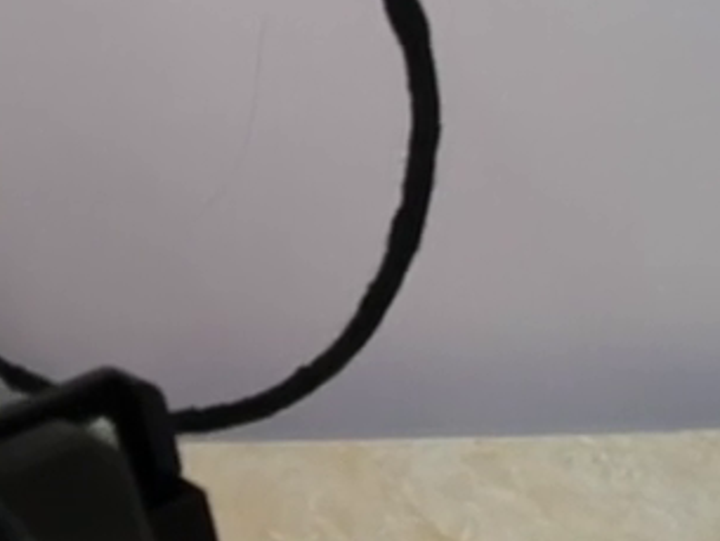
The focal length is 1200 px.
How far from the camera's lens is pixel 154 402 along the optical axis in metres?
0.195

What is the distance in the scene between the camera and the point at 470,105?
2.118ft

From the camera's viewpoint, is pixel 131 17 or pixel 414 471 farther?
pixel 414 471

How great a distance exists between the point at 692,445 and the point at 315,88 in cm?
32.4

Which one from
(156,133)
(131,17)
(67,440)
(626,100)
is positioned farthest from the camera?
(626,100)

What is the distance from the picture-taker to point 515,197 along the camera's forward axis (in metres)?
0.685

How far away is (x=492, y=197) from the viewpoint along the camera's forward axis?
26.83 inches

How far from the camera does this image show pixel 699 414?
81.9 cm

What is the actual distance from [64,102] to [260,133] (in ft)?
0.339

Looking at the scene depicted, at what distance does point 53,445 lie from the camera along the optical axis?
167mm

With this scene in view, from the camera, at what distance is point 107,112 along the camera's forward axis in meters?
0.599

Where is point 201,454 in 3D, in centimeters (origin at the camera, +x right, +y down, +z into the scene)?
(-8.7, 10.1, 65.4)

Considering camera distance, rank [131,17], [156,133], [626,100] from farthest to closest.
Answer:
[626,100] > [156,133] > [131,17]

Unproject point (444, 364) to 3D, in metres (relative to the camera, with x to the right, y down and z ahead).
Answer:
(0.052, 0.058, 0.741)

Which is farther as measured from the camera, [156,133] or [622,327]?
[622,327]

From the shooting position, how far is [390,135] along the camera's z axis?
64.4 cm

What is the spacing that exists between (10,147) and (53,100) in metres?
0.034

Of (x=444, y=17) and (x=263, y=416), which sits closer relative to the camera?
(x=444, y=17)

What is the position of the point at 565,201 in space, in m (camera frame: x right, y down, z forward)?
(0.118, -0.039, 0.695)

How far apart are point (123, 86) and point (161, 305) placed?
5.40 inches

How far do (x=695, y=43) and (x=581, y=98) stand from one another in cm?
7.0

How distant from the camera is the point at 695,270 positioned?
0.746 m

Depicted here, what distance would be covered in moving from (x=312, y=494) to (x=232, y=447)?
0.055 metres
